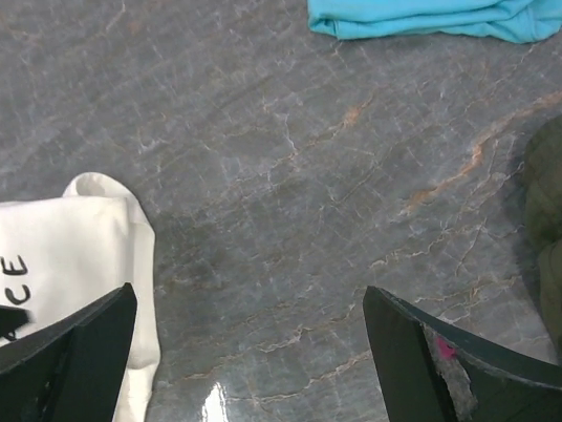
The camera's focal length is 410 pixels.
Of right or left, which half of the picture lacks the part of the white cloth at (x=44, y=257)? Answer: Right.
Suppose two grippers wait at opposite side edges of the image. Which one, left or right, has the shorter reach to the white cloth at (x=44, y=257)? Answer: Left.
